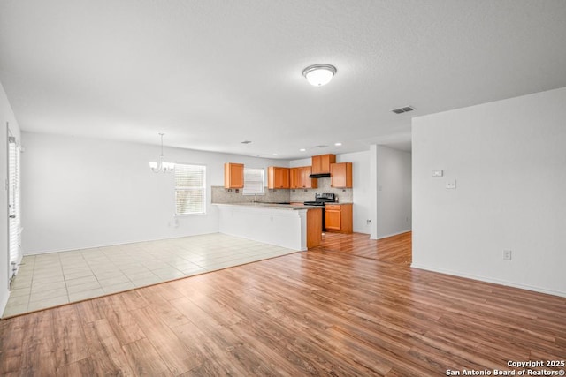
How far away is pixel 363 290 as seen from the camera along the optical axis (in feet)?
10.8

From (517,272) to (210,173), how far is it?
7.00m

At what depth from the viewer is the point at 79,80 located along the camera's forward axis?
9.02ft

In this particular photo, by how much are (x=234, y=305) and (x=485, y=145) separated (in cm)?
387

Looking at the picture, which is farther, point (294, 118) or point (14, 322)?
point (294, 118)

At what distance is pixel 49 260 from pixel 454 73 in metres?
6.83

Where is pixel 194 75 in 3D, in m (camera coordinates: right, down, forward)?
(-0.90, -1.15, 2.65)

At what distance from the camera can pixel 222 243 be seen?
249 inches

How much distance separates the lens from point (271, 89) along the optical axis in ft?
9.87

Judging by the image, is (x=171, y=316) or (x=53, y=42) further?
(x=171, y=316)

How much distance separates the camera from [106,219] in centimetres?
598

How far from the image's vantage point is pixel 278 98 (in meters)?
3.29

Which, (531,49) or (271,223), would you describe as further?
(271,223)

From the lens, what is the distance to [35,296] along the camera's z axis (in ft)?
10.4

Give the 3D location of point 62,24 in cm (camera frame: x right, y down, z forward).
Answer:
(-155, -115, 183)

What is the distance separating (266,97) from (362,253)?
11.7 ft

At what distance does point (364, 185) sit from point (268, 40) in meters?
6.38

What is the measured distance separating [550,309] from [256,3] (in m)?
3.99

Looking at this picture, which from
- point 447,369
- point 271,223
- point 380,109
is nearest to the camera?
point 447,369

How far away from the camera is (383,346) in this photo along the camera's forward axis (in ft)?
6.86

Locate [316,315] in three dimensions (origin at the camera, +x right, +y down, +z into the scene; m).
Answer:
(0.33, 1.28, 2.62)

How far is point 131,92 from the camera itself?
3066mm

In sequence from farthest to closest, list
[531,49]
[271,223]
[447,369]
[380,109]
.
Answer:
[271,223] > [380,109] > [531,49] > [447,369]
